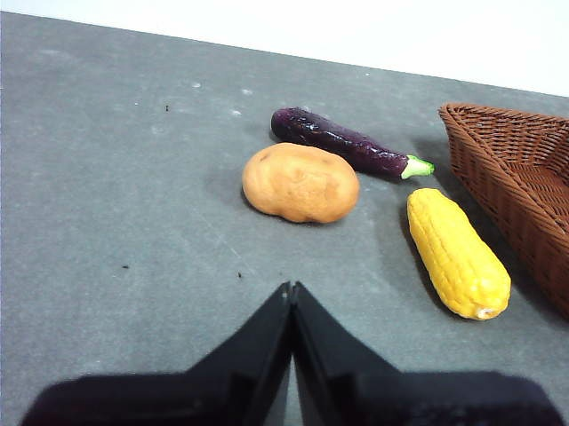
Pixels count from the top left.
Which side of the wicker basket at [508, 153] do I nudge, right or left, so it ends up closer to the middle of the image?
Answer:
Right.
I want a half-size crop that includes the part of the wicker basket at [508, 153]. Which half do I discard, left or right?
Answer:
Left.
